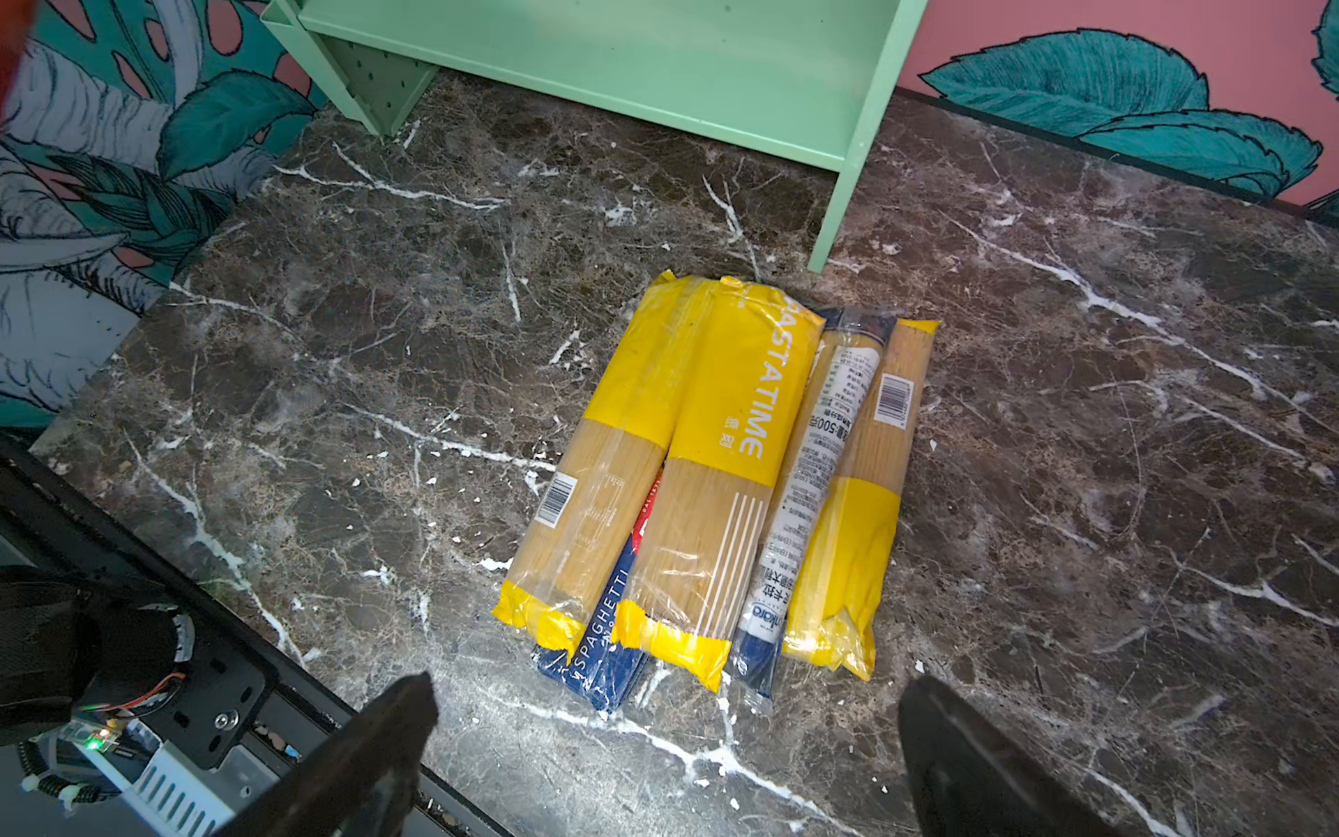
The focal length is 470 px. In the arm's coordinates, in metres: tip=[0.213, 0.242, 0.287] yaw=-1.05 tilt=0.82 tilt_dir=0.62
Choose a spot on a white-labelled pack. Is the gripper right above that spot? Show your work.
White-labelled pack: pixel (814, 471)
Spot straight below the gripper: (695, 644)
Offset right in the image ≈ 0.086 m
Offset up in the image ≈ 0.103 m
Image right, in the arm's axes = (cos(yaw), sin(yaw)) = (cos(-1.05), sin(-1.05)) = (0.498, -0.867)
Image up, in the arm's axes = (-sin(yaw), cos(yaw)) = (0.867, 0.498)
Move = offset right × image right + offset up × image up = 0.086 × (0.498, -0.867) + 0.103 × (0.867, 0.498) = (0.132, -0.023) m
Target = tip + move = (0.213, 0.242) + (0.132, -0.023) = (0.345, 0.219) m
Length of the move = √(0.132² + (-0.023)²) = 0.134 m
Lined up (within 0.02 m)? 0.134 ≥ 0.02, so no
